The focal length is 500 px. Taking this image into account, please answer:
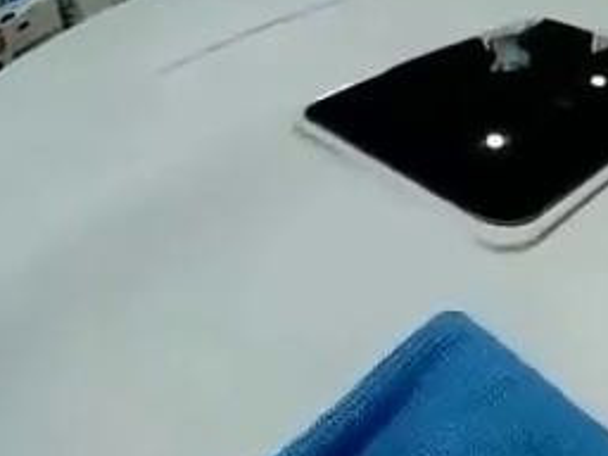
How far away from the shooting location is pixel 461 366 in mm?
133

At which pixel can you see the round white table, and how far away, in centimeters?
(122,252), 24.3 centimeters

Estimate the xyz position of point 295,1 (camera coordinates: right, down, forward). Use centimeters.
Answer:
(-2.4, -25.2, 52.6)

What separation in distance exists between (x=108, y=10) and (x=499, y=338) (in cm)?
99.1

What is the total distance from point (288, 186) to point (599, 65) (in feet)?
0.711

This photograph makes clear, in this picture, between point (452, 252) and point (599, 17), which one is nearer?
point (452, 252)

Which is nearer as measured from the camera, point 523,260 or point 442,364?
point 442,364

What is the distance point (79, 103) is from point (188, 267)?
0.325 metres

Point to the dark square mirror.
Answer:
(509, 117)

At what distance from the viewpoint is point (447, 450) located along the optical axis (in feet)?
0.389

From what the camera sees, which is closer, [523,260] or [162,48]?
[523,260]

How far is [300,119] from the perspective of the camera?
0.934ft

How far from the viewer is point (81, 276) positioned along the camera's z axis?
0.784ft

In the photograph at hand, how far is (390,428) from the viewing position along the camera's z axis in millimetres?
127

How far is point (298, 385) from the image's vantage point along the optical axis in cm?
16.0

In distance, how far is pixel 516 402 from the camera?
12.1 cm

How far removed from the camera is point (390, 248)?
196mm

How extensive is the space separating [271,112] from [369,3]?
227 mm

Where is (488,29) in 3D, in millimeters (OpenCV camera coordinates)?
(136, -162, 360)
